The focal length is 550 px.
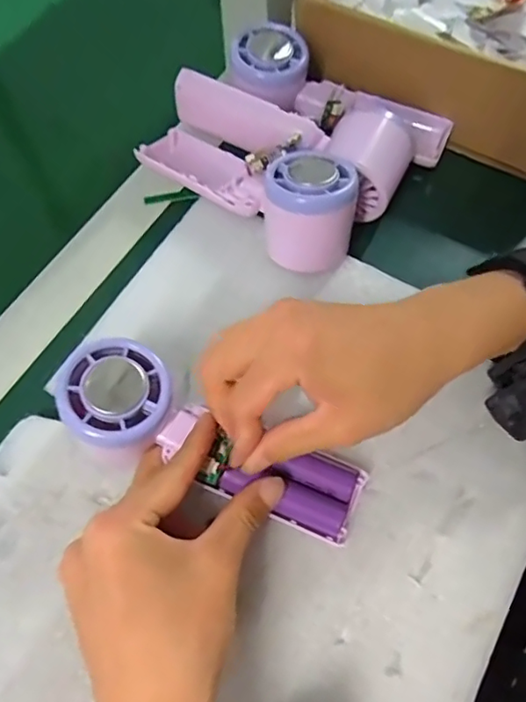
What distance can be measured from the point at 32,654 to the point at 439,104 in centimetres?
42.2

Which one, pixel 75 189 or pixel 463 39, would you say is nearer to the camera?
pixel 463 39

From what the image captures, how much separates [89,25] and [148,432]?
613 mm

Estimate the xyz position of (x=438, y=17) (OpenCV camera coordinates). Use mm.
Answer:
(135, -256, 433)

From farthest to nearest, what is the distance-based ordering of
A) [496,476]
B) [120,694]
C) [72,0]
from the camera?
[72,0] → [496,476] → [120,694]

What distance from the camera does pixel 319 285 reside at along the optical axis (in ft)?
1.152

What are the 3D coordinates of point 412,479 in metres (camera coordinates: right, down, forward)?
(0.083, 0.071, 0.303)

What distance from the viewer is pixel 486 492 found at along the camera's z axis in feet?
0.978

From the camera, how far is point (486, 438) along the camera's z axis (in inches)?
12.43

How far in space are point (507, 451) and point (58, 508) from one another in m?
0.254

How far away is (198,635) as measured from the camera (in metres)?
0.215

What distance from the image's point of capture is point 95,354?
0.916 feet

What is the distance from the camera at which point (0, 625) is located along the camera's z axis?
27.1 centimetres

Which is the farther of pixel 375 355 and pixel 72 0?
pixel 72 0

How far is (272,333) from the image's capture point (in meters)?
0.241

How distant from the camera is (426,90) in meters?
0.391

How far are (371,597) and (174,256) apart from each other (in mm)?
246

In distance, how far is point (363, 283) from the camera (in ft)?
1.159

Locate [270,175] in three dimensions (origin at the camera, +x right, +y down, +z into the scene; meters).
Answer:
(0.004, -0.106, 0.335)

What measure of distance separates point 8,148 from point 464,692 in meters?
0.815

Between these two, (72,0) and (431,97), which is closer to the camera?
(431,97)

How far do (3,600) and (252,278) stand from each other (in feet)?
0.761

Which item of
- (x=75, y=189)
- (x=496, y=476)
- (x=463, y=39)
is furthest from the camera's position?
(x=75, y=189)
